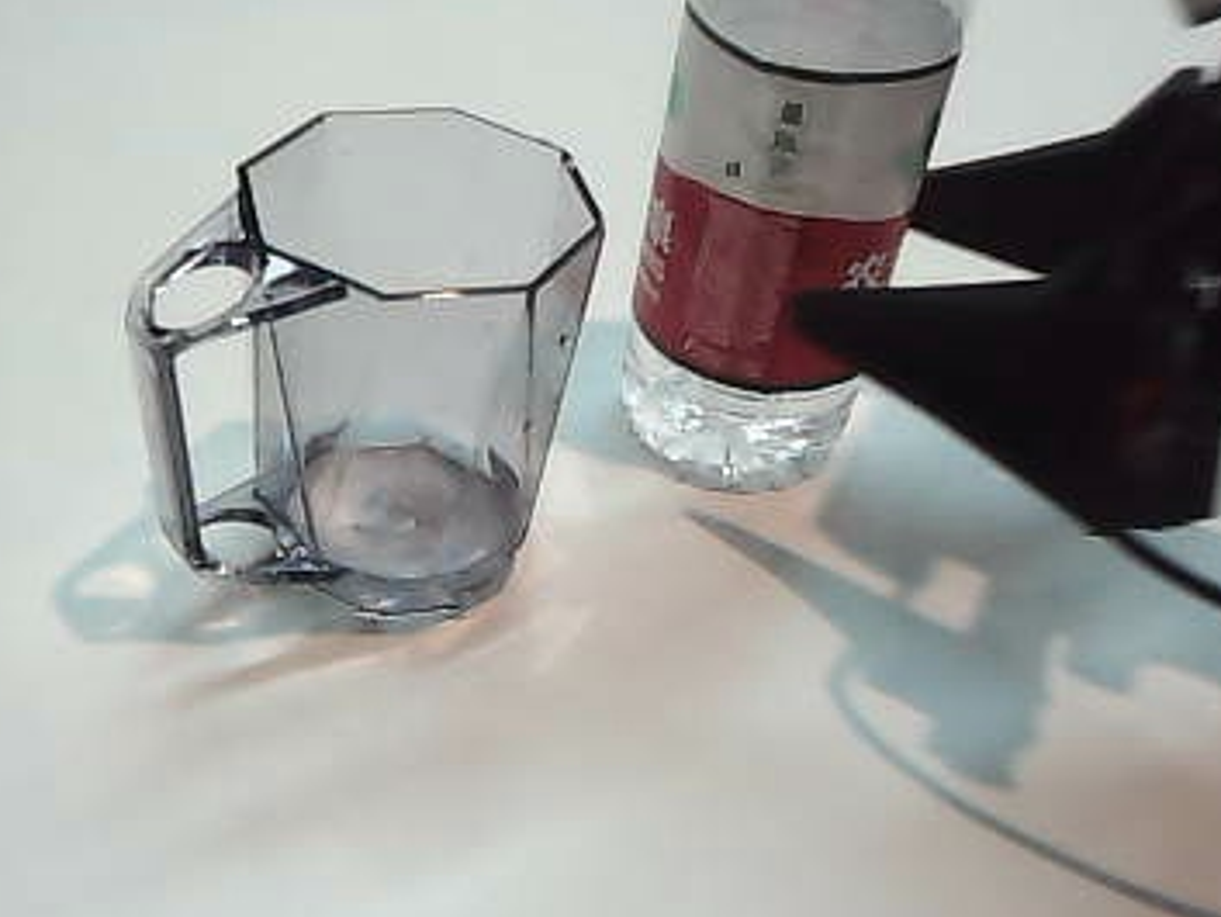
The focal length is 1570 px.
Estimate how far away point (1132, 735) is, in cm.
38.0
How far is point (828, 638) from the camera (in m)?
0.397
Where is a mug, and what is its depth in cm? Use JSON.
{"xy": [409, 250], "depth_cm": 37.6}
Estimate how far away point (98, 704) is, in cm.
36.3
